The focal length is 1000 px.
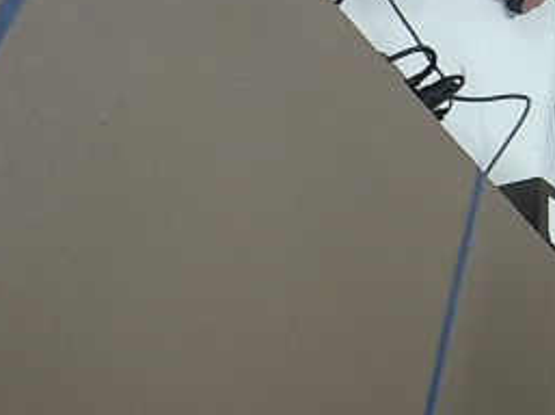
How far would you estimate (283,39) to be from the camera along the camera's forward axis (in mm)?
665

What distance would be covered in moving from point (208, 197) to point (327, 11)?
0.19 meters

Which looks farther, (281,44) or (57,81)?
(281,44)

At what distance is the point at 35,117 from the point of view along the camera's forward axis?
506 millimetres

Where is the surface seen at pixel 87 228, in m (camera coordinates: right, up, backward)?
(-0.098, -0.011, -0.517)

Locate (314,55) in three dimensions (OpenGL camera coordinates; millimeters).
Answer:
(25, 104, -686)

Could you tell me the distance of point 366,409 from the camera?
657 mm

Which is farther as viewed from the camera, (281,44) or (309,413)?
(281,44)

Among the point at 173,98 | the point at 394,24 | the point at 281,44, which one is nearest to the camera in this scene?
the point at 173,98

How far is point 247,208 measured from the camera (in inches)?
23.99

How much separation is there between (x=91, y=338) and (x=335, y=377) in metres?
0.19

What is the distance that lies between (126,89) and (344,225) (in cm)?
19.3

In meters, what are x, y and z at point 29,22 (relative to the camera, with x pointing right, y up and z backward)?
(-0.127, 0.095, -0.514)

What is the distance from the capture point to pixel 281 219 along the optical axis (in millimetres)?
631

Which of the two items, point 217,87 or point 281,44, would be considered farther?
point 281,44

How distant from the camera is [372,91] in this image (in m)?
0.73

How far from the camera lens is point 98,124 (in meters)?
0.54

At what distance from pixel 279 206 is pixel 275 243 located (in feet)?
0.08

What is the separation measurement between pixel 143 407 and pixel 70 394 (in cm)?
4.7

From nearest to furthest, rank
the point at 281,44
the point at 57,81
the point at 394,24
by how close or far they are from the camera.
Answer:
1. the point at 57,81
2. the point at 281,44
3. the point at 394,24

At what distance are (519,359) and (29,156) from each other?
471 mm

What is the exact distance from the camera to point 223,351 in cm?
57.2

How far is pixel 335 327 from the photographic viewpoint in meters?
0.65
